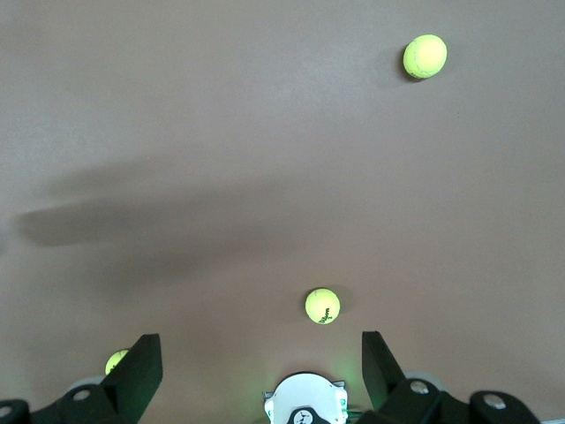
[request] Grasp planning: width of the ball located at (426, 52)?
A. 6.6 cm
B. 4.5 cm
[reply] A.
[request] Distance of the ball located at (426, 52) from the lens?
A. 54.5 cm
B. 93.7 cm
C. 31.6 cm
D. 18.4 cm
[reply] A.
